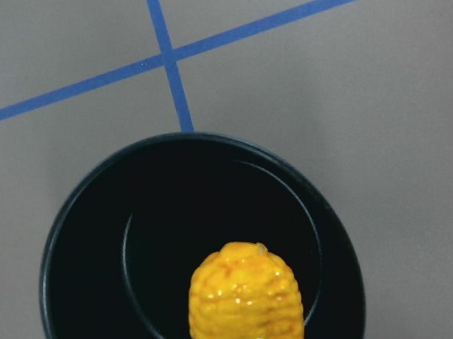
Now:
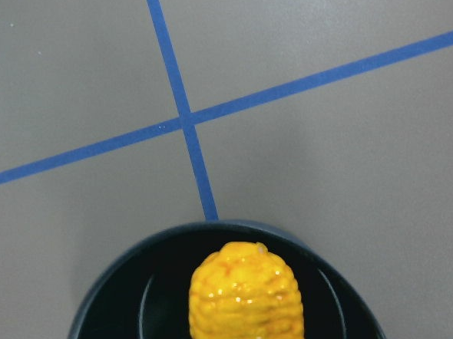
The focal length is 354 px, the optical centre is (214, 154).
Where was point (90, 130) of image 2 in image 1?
[74, 70]
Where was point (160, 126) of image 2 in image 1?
[143, 63]
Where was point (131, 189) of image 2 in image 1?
[115, 125]
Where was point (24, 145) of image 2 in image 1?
[10, 86]
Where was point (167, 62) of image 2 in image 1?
[149, 0]
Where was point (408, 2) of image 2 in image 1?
out of view
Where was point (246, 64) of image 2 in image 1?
[227, 0]
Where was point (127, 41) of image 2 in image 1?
out of view
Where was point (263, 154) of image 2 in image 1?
[243, 88]
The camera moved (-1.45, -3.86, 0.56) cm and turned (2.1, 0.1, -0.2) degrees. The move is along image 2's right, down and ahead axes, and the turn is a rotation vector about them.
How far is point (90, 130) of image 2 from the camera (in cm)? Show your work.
Same point in image 1: (74, 70)
Lens distortion: small
Without the rotation = (74, 70) rotated by (-2.1, -0.1, 0.2) degrees = (75, 83)
Disparity in y = 83 − 130 = -47 px
Pixels from centre = 83 − 154 = -71 px
Depth = (focal length × move down − pixels from centre × move ahead) ÷ disparity = (354 × (-3.86) − (-71) × 0.56) ÷ (-47) = (-1366.44 − (-39.76)) ÷ (-47) = -1326.68 ÷ (-47) = 28.2 cm
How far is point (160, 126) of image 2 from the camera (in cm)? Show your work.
Same point in image 1: (143, 63)
Lens distortion: small
Without the rotation = (143, 63) rotated by (-2.1, -0.1, 0.2) degrees = (143, 76)
Disparity in y = 76 − 126 = -50 px
Pixels from centre = 76 − 154 = -78 px
Depth = (focal length × move down − pixels from centre × move ahead) ÷ disparity = (354 × (-3.86) − (-78) × 0.56) ÷ (-50) = (-1366.44 − (-43.68)) ÷ (-50) = -1322.76 ÷ (-50) = 26.5 cm
